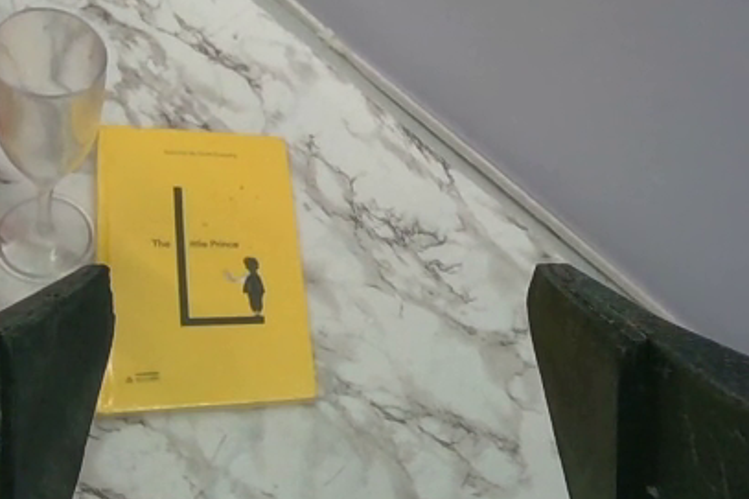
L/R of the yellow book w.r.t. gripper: Left.
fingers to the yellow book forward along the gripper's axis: 0.235 meters.
